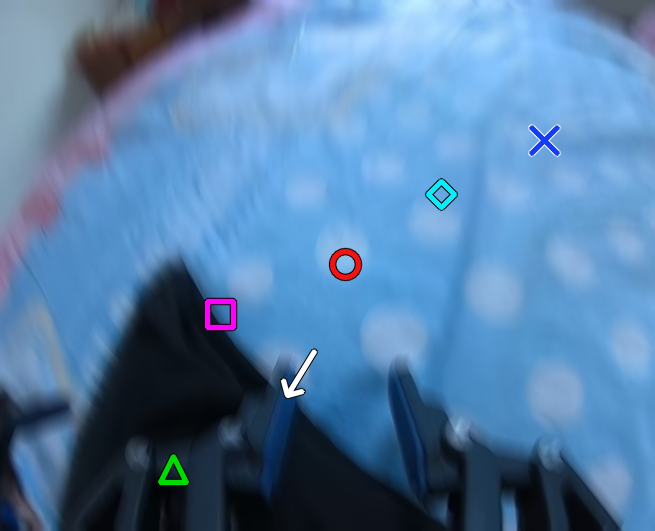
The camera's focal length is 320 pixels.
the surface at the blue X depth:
20 centimeters
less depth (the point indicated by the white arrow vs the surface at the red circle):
the point indicated by the white arrow
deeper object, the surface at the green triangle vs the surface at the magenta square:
the surface at the magenta square
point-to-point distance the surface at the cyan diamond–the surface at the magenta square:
16 centimeters
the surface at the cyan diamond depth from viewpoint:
19 centimeters
